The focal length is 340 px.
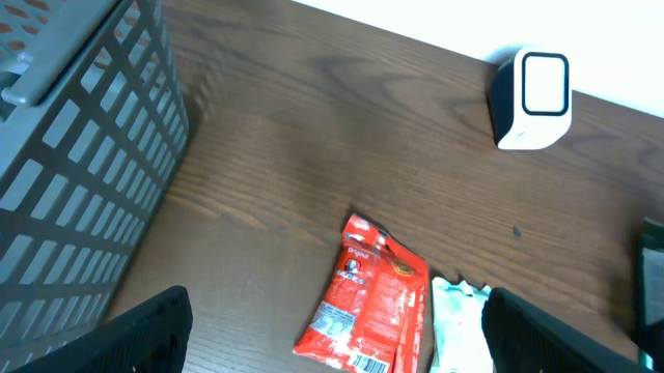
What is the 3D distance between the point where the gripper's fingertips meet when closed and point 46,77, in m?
0.17

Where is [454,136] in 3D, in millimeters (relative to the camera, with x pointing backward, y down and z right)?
(-495, -74, 177)

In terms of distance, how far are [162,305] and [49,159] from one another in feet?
0.47

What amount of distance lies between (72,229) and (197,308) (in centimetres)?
19.3

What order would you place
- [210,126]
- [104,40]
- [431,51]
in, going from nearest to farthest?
1. [104,40]
2. [210,126]
3. [431,51]

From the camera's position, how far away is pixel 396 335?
370mm

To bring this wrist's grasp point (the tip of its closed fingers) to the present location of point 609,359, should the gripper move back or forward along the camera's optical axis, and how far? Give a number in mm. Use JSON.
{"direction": "back", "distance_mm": 37}

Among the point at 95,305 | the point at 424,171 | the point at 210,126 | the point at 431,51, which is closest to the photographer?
the point at 95,305

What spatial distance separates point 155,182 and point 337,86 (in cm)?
27.9

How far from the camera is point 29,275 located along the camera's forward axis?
0.624ft

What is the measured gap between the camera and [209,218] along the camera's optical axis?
40.6 centimetres

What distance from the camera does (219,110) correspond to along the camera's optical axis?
0.45 meters

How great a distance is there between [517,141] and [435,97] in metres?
0.13

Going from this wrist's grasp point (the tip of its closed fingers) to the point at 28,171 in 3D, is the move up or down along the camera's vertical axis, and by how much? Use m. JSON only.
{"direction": "up", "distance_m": 0.041}

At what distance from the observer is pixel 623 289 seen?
0.46 m

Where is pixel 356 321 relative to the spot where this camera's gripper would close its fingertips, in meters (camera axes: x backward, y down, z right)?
(-0.268, 0.112, 0.024)

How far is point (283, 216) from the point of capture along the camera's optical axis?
0.42m

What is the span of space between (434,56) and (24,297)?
1.808 ft

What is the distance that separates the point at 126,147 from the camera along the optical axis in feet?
0.81

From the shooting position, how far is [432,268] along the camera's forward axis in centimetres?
43.0

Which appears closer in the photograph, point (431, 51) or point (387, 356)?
point (387, 356)

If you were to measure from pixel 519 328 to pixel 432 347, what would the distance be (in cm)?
36.9

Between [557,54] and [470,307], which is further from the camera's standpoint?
[557,54]

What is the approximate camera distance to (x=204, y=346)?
0.36 m

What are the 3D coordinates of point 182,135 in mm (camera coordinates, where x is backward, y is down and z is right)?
(-367, -56, -167)

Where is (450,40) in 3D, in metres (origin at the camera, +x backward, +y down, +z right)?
(-0.526, -0.229, 0.182)

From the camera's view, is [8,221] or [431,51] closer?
[8,221]
